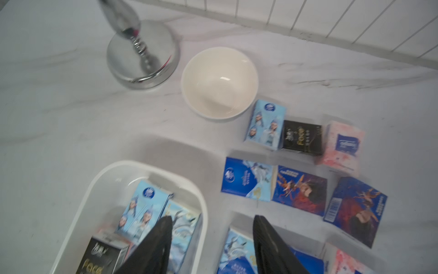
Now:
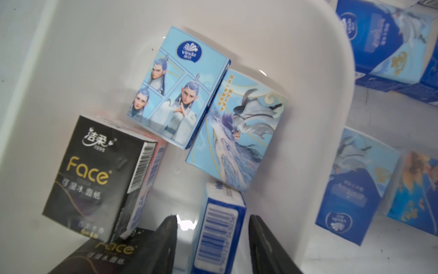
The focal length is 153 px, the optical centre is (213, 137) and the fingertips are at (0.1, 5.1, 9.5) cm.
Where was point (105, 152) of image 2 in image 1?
[101, 256]
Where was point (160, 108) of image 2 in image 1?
[132, 224]
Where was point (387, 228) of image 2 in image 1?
out of view
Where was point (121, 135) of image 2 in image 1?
[110, 247]
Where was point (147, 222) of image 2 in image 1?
out of view
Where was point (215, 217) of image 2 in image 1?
out of view
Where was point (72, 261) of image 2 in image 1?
out of view
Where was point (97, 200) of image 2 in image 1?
out of view
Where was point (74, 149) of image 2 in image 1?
[86, 256]
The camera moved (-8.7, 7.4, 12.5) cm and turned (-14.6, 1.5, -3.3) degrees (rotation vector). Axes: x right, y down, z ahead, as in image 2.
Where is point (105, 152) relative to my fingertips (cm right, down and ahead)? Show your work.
In image 1: (101, 256)
Lens distortion: small, but non-square pixels can throw off triangulation
Depth ≈ 10.0 cm
Right of the camera = (x - centre x) · depth / focal length = (105 - 213) · 10.0 / 153 = -7.1 cm
Down from the camera = (y - centre y) · depth / focal length = (152 - 137) · 10.0 / 153 = 1.0 cm
Offset = (right, down, depth) - fingertips = (-7.1, 1.0, 10.0) - (0.1, 5.1, 9.5) = (-7.2, -4.1, 0.5) cm
Between the fingers? no
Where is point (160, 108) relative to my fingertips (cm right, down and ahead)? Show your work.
In image 1: (132, 224)
Lens distortion: small, but non-square pixels can throw off triangulation
Depth ≈ 12.0 cm
Right of the camera ≈ -4.2 cm
Down from the camera ≈ -2.1 cm
Offset = (right, down, depth) - fingertips = (-4.2, -2.1, 12.0) - (0.1, 5.1, 9.5) = (-4.3, -7.2, 2.5) cm
Between the fingers? no
